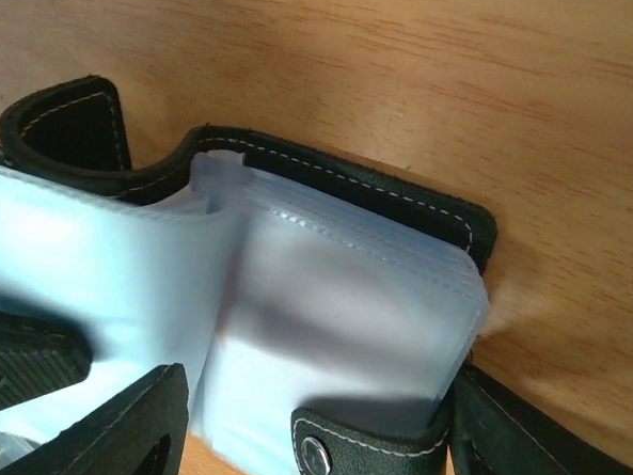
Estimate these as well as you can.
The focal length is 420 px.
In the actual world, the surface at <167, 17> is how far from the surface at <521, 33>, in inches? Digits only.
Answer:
3.2
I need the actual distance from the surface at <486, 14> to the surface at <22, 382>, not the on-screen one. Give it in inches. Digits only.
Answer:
4.7
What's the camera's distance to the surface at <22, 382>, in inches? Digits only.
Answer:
3.7
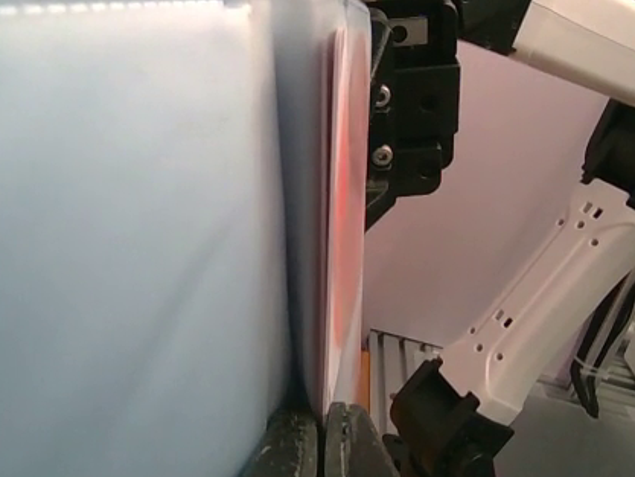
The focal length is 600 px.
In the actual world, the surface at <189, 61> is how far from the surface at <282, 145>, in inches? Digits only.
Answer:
0.9
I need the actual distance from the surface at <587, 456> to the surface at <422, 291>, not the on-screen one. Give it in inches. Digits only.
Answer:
10.7
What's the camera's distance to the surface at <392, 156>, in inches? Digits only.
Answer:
8.0
